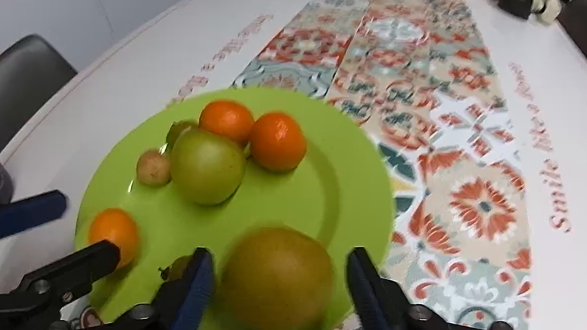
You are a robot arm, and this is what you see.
- Before I do anything, I need to know how wide the orange fruit at pixel (276, 137) is.
a. 4 centimeters
b. 1 centimeter
c. 2 centimeters
- a.
- Of the large yellow-green fruit at pixel (276, 280) and the plate at pixel (336, 197), which lies nearer to the camera?
a. the plate
b. the large yellow-green fruit
- b.
